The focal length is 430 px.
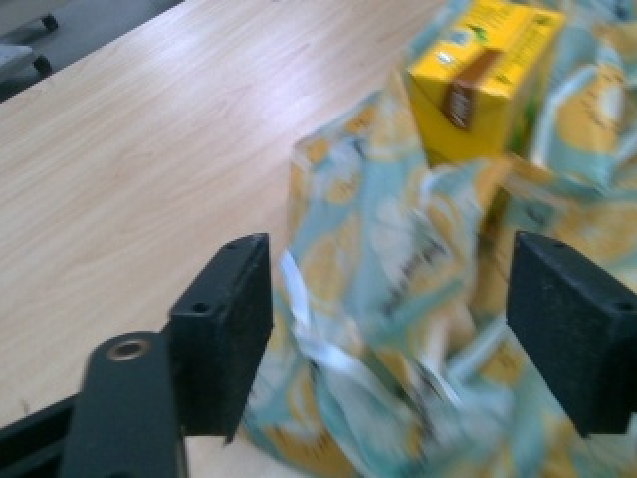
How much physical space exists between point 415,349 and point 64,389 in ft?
0.610

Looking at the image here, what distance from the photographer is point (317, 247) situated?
20.8 centimetres

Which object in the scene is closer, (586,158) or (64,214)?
(586,158)

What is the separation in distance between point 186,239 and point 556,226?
21.0cm

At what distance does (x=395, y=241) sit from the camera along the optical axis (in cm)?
16.7

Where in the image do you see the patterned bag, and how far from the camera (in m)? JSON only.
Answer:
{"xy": [600, 232], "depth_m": 0.170}

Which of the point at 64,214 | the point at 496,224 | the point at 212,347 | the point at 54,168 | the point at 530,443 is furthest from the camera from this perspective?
the point at 54,168

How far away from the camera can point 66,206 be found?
0.315 meters

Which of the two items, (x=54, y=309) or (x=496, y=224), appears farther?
(x=54, y=309)

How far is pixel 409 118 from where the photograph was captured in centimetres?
17.8

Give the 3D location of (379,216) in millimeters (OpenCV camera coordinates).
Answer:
(25, -9, 172)

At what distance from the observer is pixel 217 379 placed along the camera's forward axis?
0.241 ft

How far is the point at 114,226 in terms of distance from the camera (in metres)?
0.295

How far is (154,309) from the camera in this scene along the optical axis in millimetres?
250

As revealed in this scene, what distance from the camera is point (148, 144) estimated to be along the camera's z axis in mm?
340

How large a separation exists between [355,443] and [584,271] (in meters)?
0.121

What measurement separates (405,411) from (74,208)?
266 millimetres

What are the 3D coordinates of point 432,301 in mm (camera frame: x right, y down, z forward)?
(44, 24, 162)
